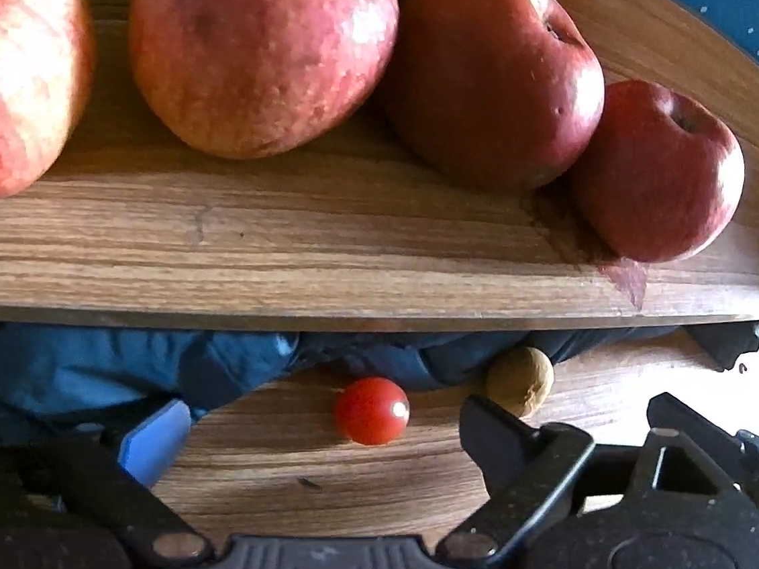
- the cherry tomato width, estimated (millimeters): 26
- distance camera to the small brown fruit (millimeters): 176
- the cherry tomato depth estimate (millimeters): 162
